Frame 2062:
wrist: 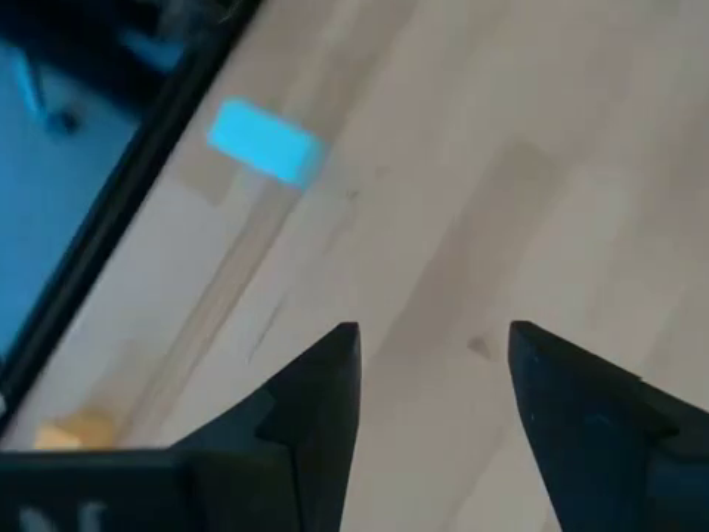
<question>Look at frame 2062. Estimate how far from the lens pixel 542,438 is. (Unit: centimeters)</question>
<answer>8.8</answer>
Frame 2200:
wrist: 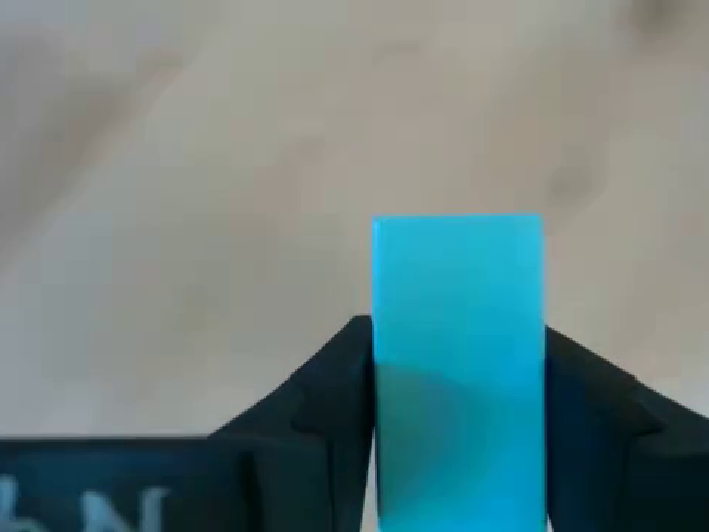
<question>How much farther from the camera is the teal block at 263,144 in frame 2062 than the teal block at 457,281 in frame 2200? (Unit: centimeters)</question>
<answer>21.3</answer>
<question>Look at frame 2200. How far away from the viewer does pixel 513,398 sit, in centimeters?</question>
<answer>8.0</answer>
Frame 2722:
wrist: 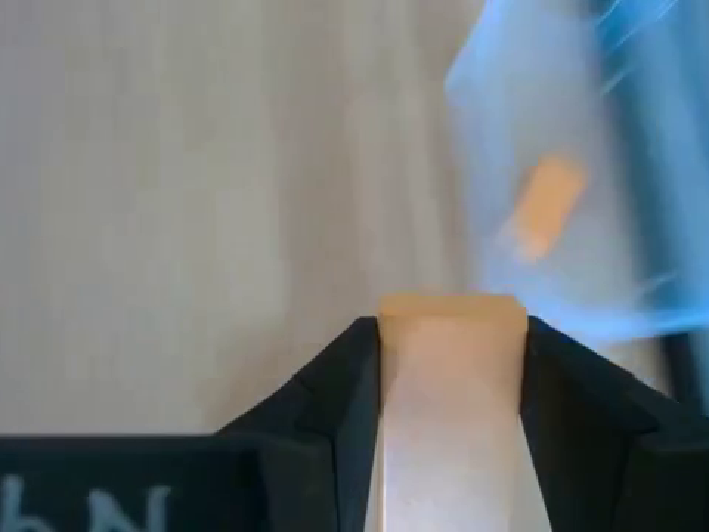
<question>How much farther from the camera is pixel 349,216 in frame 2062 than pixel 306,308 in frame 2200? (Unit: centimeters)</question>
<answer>15.4</answer>
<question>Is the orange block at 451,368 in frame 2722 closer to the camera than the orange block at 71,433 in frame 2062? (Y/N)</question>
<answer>Y</answer>
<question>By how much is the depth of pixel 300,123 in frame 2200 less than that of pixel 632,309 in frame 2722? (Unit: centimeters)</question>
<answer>15.1</answer>
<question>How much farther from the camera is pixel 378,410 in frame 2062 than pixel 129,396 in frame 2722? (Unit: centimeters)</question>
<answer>6.4</answer>
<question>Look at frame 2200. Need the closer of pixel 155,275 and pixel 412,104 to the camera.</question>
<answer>pixel 155,275</answer>
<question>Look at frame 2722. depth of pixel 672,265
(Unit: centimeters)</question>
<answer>29.6</answer>
